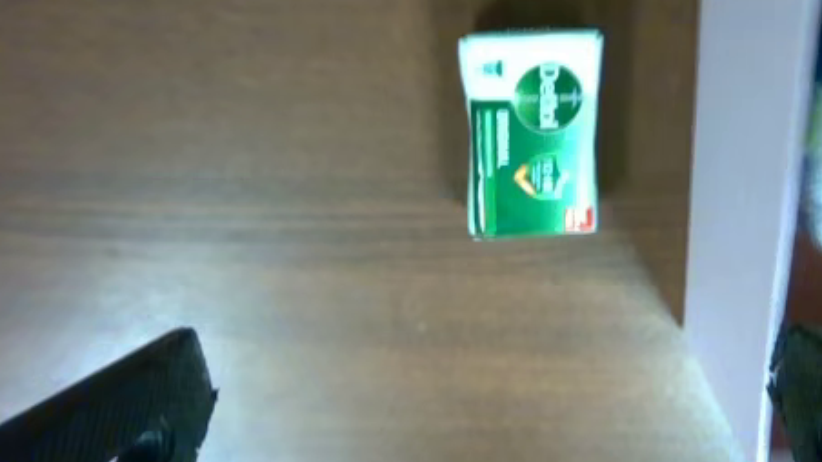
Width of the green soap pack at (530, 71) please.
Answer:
5.0 cm
